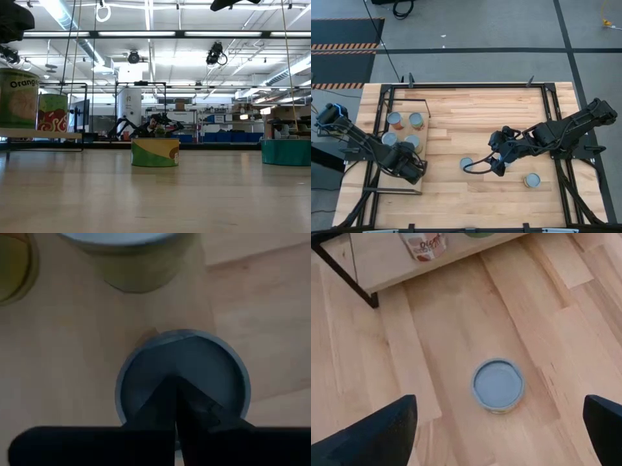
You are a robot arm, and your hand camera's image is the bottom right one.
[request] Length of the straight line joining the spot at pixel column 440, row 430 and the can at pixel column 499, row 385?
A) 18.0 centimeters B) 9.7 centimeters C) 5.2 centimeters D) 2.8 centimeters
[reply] B
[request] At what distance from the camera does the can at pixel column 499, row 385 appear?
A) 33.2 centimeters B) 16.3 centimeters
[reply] A
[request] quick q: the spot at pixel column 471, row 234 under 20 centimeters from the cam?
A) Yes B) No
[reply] B
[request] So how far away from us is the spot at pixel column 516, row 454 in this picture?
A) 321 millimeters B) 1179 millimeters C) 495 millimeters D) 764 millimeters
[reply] A
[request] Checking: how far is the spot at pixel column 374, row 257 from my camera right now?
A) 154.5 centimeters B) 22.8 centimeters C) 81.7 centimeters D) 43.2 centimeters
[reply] D
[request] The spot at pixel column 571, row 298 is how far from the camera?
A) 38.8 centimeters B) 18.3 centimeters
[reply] A
